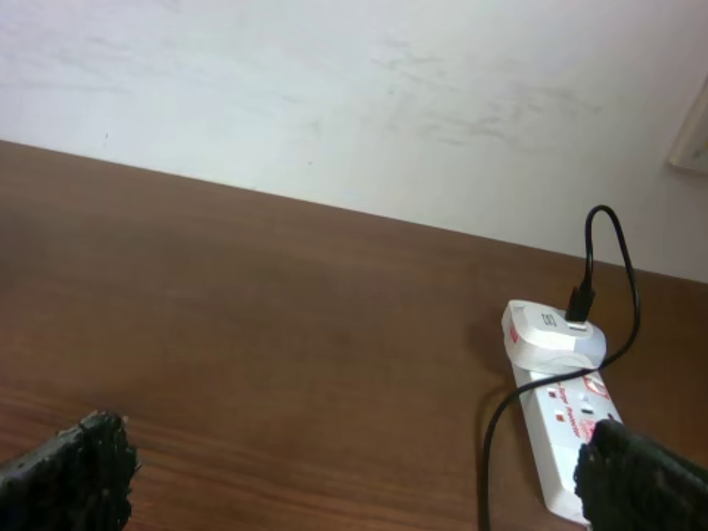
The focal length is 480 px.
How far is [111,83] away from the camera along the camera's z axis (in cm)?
57.8

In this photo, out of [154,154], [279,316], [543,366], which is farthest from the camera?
[154,154]

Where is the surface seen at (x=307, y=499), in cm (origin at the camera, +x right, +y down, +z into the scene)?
(-2.6, 13.0, 26.7)

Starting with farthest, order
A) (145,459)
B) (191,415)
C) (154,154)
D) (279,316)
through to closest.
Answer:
(154,154), (279,316), (191,415), (145,459)

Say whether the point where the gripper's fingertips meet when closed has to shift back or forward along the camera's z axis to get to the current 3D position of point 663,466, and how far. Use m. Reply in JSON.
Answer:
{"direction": "back", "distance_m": 0.023}

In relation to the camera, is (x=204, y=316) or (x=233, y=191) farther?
(x=233, y=191)

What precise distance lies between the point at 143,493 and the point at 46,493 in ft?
0.696

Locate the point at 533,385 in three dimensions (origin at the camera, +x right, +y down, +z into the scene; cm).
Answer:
(12.9, 8.7, 34.2)

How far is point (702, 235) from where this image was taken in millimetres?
594

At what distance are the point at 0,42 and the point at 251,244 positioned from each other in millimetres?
399

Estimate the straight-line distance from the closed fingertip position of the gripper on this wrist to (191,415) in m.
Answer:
0.241

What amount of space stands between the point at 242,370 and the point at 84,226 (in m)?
0.259

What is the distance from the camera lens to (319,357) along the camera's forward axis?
1.217 feet

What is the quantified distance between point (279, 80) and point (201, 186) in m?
0.168

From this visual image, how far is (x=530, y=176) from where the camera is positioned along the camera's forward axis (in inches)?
22.86

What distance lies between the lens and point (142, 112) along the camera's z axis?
592mm

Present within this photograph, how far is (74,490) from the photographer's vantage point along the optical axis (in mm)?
78

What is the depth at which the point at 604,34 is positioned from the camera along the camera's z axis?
19.68 inches

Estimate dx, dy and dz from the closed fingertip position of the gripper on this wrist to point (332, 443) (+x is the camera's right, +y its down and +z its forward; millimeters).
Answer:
(-15, 78, 208)

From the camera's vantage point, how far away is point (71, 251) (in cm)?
43.9

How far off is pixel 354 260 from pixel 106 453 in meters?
0.430

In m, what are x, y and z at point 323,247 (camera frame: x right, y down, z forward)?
(-0.033, -0.020, 0.528)

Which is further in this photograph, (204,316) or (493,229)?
(493,229)

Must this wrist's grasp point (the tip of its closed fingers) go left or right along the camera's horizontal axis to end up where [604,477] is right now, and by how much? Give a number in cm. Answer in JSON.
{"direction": "right", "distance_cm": 4.5}

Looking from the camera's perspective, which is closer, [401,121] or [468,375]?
[468,375]

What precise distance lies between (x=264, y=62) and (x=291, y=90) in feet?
0.138

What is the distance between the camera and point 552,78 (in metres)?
0.526
